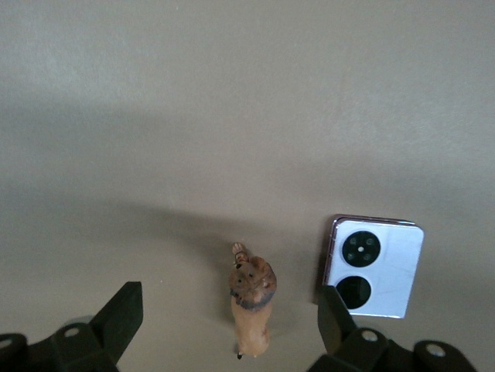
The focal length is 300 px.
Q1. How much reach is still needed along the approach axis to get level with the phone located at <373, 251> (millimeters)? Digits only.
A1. 78

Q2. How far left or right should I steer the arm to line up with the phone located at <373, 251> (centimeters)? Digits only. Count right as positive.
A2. +11.1

